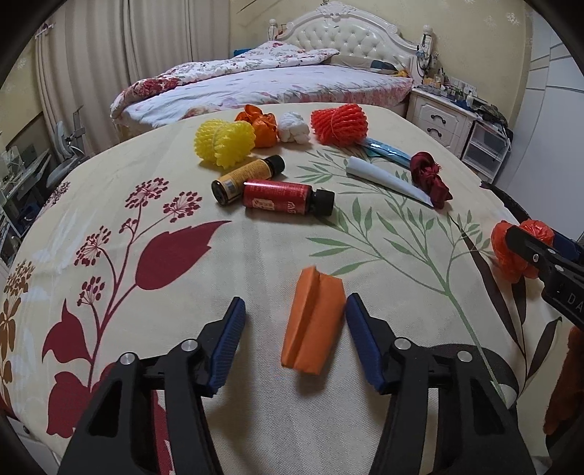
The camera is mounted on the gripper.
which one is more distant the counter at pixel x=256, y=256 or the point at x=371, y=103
The point at x=371, y=103.
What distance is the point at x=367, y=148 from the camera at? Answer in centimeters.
25 cm.
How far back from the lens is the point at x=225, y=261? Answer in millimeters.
147 mm.
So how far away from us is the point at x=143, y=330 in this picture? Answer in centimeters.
11 cm.
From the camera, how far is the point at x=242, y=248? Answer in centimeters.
15 cm.
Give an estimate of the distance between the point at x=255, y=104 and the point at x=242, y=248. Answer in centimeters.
51 cm.
